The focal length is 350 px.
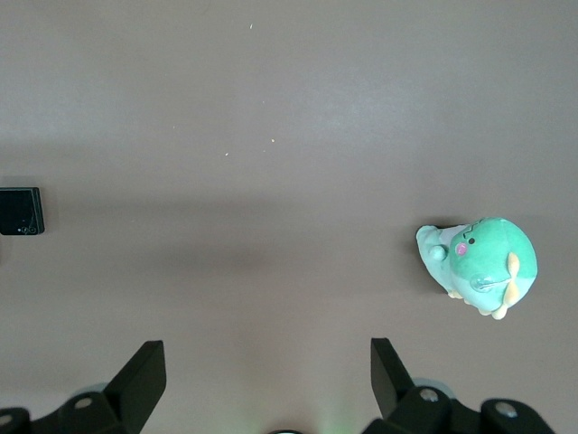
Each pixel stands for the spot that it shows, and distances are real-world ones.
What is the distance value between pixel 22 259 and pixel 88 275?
0.126 metres

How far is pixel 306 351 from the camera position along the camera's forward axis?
0.655 m

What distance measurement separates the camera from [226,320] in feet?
2.123

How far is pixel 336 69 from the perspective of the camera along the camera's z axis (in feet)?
1.833

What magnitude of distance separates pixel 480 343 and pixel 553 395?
181 millimetres

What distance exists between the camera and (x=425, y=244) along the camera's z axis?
1.825 ft

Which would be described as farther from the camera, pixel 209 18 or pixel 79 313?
pixel 79 313

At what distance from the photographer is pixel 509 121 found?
0.566 m

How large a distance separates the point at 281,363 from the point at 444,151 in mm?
482

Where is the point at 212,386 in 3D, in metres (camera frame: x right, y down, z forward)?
(-0.152, 0.326, 0.675)

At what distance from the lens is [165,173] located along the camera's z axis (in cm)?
59.8

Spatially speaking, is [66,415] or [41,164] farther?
[41,164]

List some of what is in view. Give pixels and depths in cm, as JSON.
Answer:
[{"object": "dinosaur", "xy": [480, 265], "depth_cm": 44.1}, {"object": "phone", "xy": [22, 210], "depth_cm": 60.0}]

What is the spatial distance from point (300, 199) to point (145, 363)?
0.480m

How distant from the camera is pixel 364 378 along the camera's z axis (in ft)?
2.177

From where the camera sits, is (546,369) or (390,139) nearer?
(390,139)

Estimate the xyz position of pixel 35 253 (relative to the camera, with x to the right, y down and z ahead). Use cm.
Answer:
(-46.7, 6.4, 63.2)

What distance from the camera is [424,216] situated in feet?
1.967
